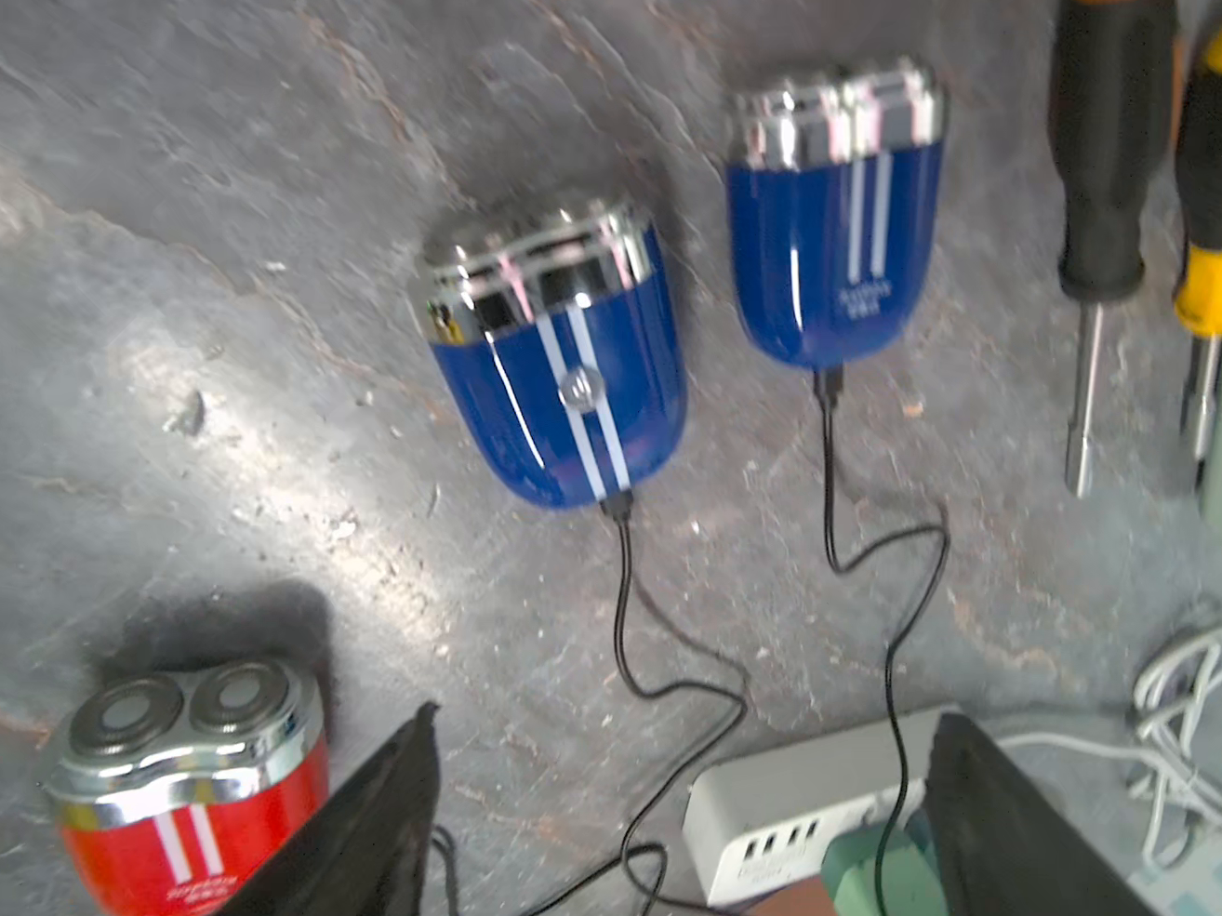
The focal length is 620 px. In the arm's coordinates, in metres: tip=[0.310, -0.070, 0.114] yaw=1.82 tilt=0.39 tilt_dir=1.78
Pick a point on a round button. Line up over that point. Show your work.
Round button: pixel (580, 391)
Spot straight below the gripper: (569, 496)
Offset right in the picture ≈ 0.004 m
Offset up in the picture ≈ 0.028 m
Picture right, in the arm's axes = (cos(yaw), sin(yaw)) = (cos(1.82), sin(1.82)) = (-0.247, 0.969)
Picture up, in the arm's axes = (-sin(yaw), cos(yaw)) = (-0.969, -0.247)
Move = offset right * picture right + offset up * picture up = 0.004 * (-0.247, 0.969) + 0.028 * (-0.969, -0.247) = (-0.028, -0.003) m
New position = tip + move = (0.310, -0.070) + (-0.028, -0.003) = (0.282, -0.073) m
Length of the move = sqrt((-0.028)^2 + (-0.003)^2) = 0.028 m
Lined up before moving (within 0.02 m)? 0.028 >= 0.02, so no
